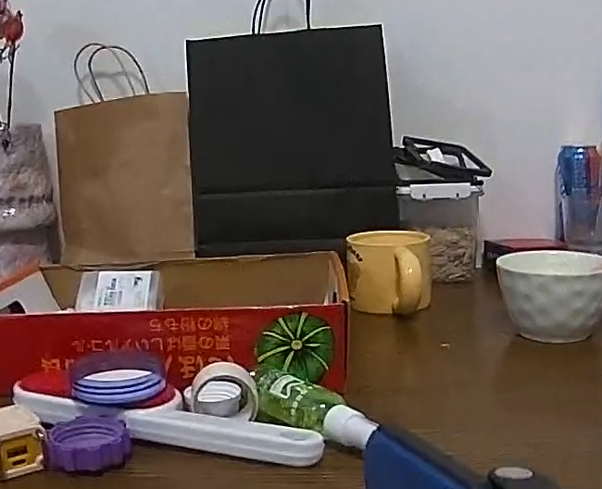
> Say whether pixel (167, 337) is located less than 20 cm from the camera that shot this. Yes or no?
no
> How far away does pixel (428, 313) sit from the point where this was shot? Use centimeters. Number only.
73.4
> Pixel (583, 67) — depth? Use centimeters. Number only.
92.6
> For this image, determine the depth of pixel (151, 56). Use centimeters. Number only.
95.6
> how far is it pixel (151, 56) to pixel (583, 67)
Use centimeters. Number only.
63.3
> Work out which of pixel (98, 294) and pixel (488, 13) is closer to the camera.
pixel (98, 294)
